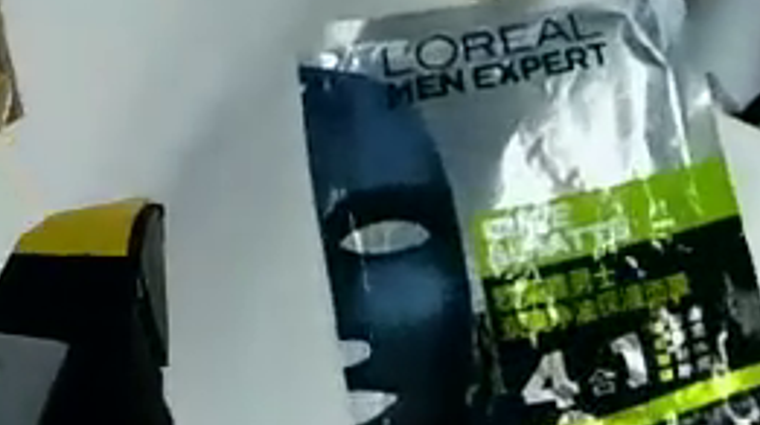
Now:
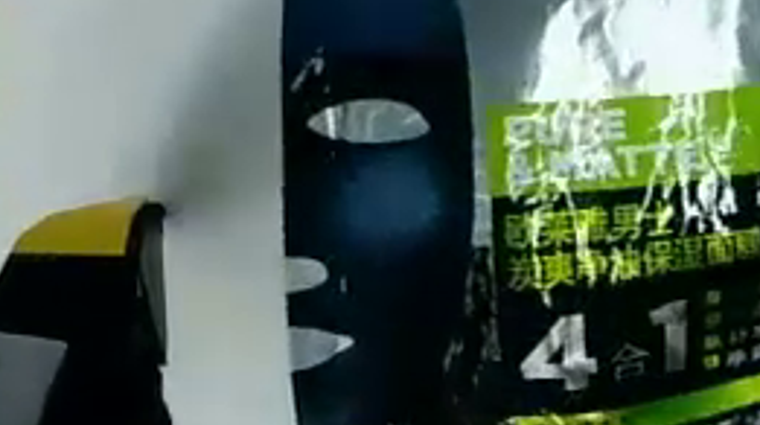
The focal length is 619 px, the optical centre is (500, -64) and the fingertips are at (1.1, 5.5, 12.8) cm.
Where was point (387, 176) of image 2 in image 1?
[403, 273]
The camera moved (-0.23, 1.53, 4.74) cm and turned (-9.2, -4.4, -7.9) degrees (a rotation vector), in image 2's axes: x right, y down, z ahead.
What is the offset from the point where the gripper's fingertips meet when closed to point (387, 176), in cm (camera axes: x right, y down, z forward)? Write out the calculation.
Match in image 1: (403, 273)
Lens distortion: too large to triangulate
Depth by eye ≈ 11.1 cm
Right of the camera ≈ -2.2 cm
Down from the camera ≈ 4.6 cm
Offset = (right, down, depth) - fingertips = (-2.2, 4.6, 11.1) - (1.1, 5.5, 12.8) = (-3.3, -0.9, -1.7) cm
Is that point where the fingertips would close? maybe
